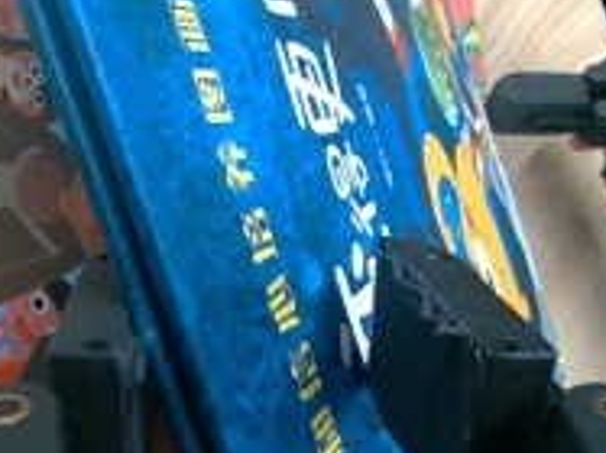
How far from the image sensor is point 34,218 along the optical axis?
17.9 cm

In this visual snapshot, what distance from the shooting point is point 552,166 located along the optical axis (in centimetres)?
43.4

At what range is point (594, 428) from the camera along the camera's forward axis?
0.07 m

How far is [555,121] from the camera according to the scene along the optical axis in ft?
1.11

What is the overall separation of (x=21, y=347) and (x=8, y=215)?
35 mm

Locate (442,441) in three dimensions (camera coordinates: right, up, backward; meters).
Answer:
(0.016, -0.026, -0.085)

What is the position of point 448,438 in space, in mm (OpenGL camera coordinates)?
(17, -25, -84)

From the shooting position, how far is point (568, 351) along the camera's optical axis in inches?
16.07

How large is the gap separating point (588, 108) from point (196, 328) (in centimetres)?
30.0

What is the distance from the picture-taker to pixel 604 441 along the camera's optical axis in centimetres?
6.9

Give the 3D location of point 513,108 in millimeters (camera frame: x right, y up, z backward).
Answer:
(91, 51, -333)

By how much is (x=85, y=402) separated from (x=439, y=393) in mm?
42

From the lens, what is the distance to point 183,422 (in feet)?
0.26

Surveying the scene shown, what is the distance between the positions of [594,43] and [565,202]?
139mm

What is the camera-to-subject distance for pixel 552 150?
0.44m

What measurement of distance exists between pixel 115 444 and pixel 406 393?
41mm

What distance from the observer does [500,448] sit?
79 mm
